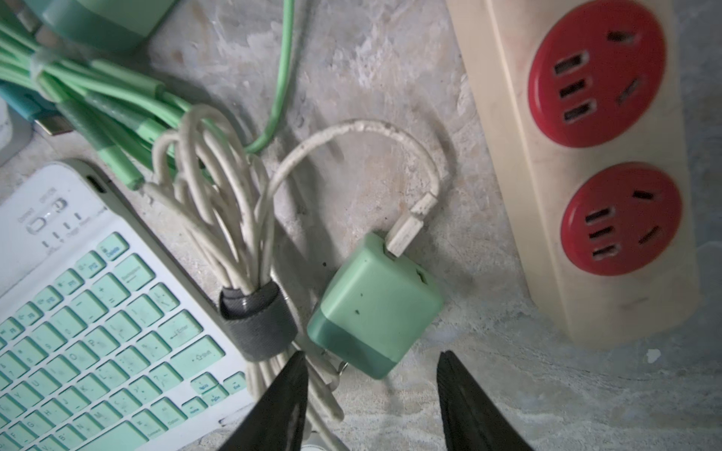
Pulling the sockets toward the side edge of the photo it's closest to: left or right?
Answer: right
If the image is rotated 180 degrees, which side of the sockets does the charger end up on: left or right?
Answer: right
